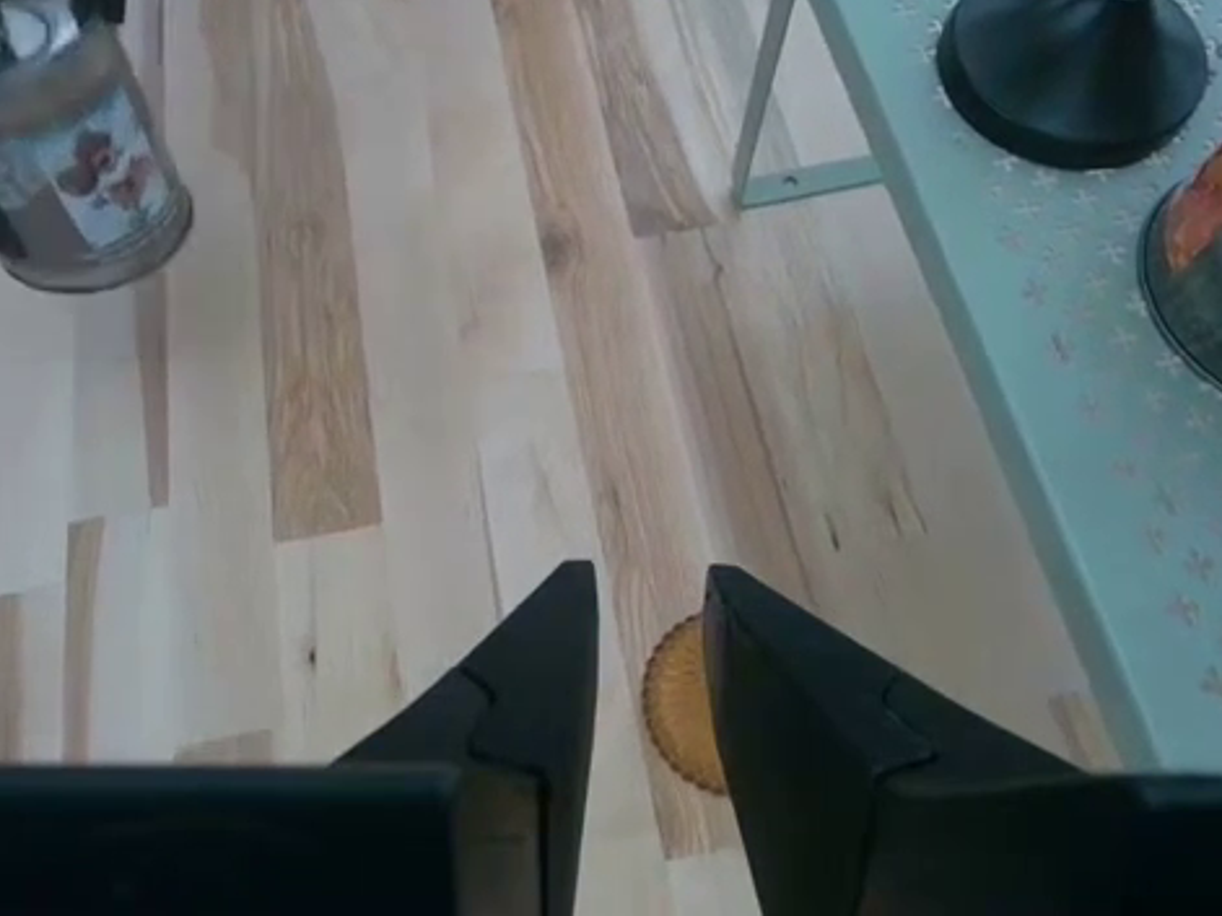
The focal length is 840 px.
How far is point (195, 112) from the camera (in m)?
0.43
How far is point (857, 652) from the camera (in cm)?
7.8
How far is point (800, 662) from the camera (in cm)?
7.5
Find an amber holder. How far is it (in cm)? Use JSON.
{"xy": [683, 717], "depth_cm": 31.9}
